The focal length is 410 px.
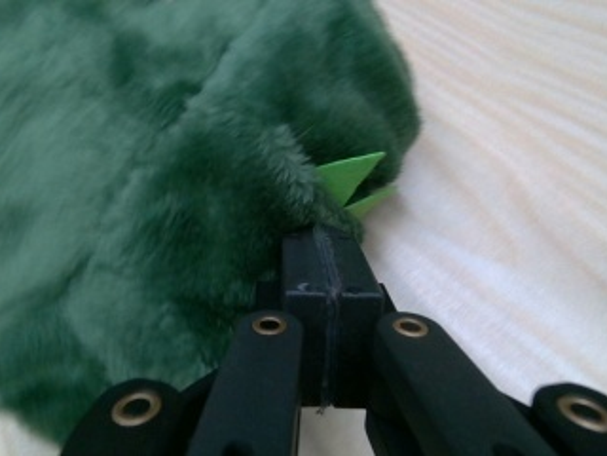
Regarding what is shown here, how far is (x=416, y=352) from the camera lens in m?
0.064

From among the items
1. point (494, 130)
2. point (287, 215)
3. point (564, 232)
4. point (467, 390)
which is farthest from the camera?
point (494, 130)

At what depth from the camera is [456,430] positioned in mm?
49

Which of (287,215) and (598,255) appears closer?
(287,215)

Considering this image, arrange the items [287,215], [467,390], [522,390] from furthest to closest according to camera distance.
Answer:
[522,390] > [287,215] > [467,390]

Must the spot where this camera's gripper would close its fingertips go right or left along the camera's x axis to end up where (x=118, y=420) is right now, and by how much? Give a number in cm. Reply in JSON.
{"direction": "left", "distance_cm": 2.4}

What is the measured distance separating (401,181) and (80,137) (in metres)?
0.105

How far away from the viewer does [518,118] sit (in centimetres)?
16.0

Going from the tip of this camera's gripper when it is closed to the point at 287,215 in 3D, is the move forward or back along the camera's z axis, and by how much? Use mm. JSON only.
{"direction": "back", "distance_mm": 18}

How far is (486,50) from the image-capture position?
0.178 m

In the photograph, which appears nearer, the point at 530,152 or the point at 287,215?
the point at 287,215

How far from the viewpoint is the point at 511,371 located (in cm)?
11.9

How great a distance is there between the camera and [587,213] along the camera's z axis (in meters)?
0.139

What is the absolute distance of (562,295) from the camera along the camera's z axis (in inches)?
5.02

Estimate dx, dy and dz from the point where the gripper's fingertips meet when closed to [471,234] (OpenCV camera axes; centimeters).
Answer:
(5.4, -0.4, 2.6)

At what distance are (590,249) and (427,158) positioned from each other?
0.190ft

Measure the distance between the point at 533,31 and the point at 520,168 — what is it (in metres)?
0.073

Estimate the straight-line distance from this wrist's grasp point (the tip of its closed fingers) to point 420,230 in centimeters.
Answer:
4.8

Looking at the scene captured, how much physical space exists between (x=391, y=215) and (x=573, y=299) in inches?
2.29

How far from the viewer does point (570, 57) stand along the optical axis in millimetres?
172

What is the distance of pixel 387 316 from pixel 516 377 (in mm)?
67

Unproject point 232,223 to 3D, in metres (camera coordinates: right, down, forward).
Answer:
(-0.016, -0.001, 0.091)

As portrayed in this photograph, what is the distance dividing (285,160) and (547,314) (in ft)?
0.302

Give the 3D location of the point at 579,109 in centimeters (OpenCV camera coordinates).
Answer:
(10.2, -4.4, 15.9)

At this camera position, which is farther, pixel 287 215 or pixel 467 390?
pixel 287 215

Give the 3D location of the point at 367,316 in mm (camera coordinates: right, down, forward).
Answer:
(11, 16, 74)

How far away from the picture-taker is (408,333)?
0.069 m
